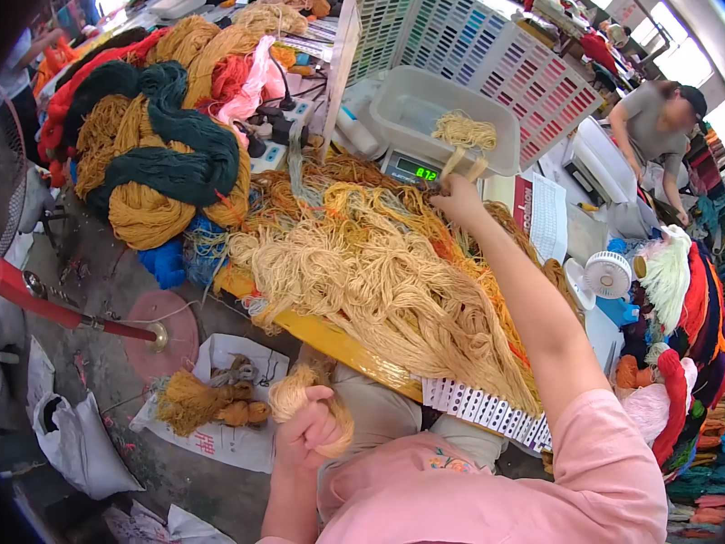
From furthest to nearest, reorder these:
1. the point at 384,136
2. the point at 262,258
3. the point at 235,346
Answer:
the point at 235,346, the point at 384,136, the point at 262,258

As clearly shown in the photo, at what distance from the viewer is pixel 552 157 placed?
0.628 metres

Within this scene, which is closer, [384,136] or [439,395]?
[439,395]

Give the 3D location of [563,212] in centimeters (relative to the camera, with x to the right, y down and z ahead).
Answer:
(46.7, -14.1, 52.6)

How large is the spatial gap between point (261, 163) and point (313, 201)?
0.128 m

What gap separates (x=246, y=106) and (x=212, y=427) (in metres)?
1.049

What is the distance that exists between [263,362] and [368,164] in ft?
2.498

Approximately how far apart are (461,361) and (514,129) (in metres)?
0.459

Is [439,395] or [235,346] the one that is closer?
[439,395]

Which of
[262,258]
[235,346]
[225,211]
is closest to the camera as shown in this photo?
[225,211]

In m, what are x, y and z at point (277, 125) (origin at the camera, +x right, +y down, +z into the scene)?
(-0.159, -0.270, 0.453)

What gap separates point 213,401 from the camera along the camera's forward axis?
78.3cm

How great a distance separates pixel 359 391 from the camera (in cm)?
51.1

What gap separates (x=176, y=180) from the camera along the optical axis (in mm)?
310

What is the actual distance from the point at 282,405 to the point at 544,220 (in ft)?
1.983

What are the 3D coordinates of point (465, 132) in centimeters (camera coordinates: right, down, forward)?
(20.5, -28.4, 49.3)

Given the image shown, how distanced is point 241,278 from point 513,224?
0.538 metres

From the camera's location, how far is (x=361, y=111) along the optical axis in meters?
0.584

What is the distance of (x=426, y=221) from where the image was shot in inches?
18.11

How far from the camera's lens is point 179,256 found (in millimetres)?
407

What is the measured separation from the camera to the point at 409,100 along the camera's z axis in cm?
51.3

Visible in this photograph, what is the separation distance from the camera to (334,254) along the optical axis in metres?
0.415
